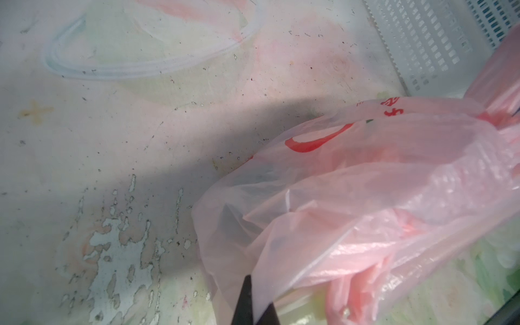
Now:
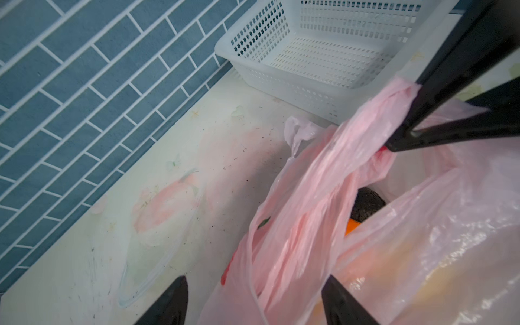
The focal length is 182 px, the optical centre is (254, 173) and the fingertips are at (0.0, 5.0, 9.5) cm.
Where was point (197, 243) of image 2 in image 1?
[223, 82]
